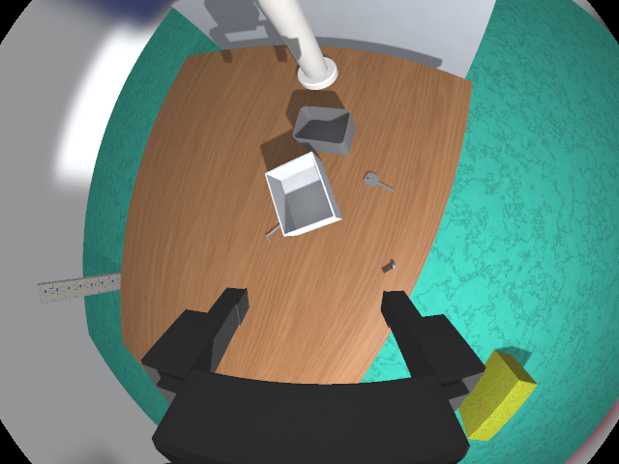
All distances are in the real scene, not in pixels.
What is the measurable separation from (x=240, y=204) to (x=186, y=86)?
50.2cm

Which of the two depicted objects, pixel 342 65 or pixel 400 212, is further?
pixel 342 65

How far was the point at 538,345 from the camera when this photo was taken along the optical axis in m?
0.847

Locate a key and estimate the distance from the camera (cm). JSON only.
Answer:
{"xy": [374, 182], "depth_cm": 38.9}

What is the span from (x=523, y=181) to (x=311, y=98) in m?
1.429

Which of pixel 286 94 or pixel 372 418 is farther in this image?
pixel 286 94

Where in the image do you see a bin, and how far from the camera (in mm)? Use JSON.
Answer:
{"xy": [302, 195], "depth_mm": 432}

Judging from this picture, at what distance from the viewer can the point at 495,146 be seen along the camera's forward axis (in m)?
0.989

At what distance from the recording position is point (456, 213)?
43.11 inches

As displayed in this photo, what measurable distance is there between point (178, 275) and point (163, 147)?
1.336 feet

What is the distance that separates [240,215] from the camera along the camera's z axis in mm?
481

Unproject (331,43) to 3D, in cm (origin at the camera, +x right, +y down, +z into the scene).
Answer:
(7.0, -60.2, 54.3)

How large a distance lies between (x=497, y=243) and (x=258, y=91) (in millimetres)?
1412

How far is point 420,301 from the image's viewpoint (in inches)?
45.80

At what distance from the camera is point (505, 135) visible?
0.958 m

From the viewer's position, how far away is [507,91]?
35.90 inches

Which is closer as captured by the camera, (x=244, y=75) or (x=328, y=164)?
(x=328, y=164)

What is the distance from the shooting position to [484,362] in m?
0.999

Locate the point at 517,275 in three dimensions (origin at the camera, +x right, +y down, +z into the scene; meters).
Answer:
(1.291, 0.272, 0.952)
